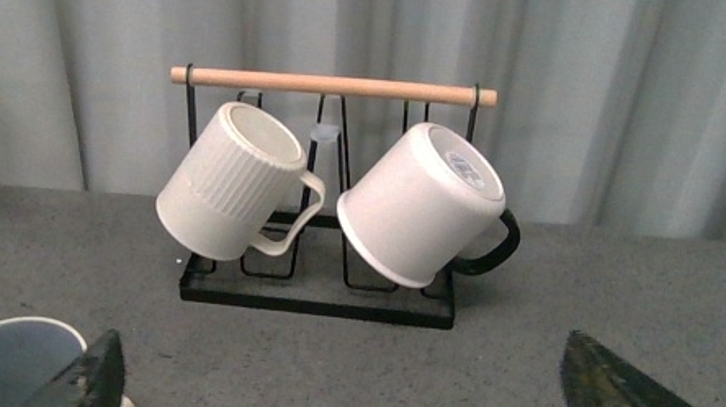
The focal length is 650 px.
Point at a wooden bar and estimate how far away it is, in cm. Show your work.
Location: (205, 77)
Opposite edges: (170, 74), (496, 98)
Size in pixels = sqrt((496 - 170)**2 + (98 - 74)**2) = 327 px
Actual size ~ 24.9 cm
Distance from the camera = focal length * actual size / size in pixels = 650 * 24.9 / 327 = 49.5 cm
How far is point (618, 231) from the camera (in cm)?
66.0
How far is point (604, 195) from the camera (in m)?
0.691
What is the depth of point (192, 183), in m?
0.477
